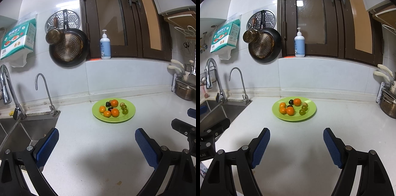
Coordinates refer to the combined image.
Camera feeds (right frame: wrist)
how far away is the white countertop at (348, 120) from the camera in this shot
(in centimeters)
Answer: 37.7 centimeters
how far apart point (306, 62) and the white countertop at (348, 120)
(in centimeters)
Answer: 37.8 centimeters
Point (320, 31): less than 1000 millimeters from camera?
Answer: yes
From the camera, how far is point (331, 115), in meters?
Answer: 0.420 meters
